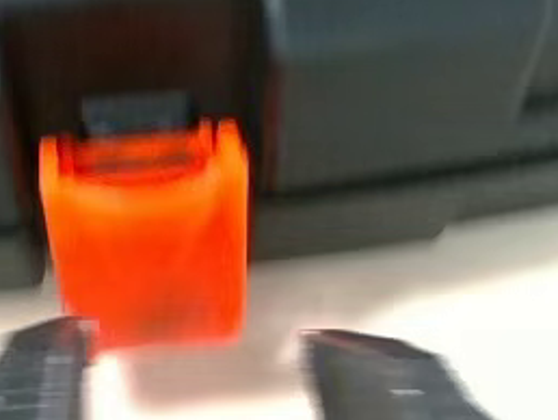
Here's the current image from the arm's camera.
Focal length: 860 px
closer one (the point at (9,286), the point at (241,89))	The point at (241,89).
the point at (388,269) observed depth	16 cm.
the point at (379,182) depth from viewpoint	14 cm.
